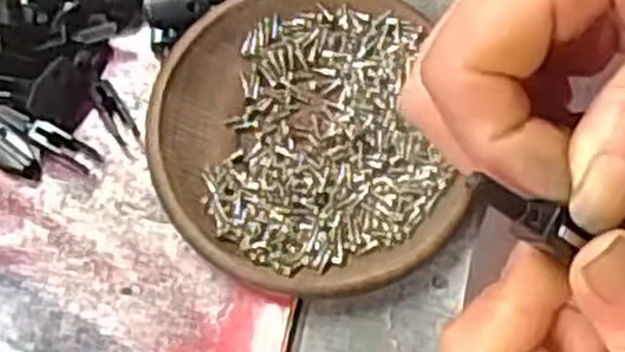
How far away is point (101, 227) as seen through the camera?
329 millimetres

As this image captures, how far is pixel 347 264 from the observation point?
31.0 cm

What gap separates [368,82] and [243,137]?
1.94 inches

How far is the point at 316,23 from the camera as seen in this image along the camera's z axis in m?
0.338

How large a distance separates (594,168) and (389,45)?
0.490ft

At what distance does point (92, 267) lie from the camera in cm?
32.4

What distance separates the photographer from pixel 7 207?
330mm

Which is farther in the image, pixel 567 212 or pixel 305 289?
pixel 305 289

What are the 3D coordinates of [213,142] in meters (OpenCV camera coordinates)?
(-0.035, -0.012, 0.326)

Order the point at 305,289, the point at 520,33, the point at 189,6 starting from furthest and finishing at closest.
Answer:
the point at 189,6
the point at 305,289
the point at 520,33

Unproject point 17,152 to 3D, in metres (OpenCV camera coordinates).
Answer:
(-0.105, -0.008, 0.328)

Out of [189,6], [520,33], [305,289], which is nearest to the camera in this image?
[520,33]

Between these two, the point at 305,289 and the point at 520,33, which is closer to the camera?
the point at 520,33

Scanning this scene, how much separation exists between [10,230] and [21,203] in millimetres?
11

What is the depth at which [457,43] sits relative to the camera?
0.196 metres

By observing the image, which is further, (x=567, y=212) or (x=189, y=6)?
(x=189, y=6)

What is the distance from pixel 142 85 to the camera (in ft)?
1.137

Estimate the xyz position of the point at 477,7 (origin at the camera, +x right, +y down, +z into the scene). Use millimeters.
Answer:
(36, -36, 196)

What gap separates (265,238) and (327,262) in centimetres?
2.3

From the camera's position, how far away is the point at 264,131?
0.330m

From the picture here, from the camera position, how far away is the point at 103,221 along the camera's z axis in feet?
1.080

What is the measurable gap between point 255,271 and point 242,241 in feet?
0.037

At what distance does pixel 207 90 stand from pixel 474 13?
0.502ft
